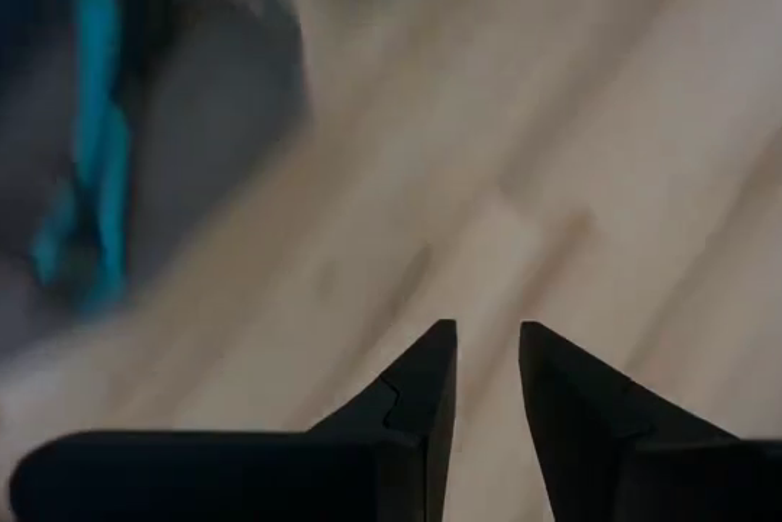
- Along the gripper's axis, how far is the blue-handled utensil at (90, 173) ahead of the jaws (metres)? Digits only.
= 0.153
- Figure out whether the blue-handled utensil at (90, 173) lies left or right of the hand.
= left
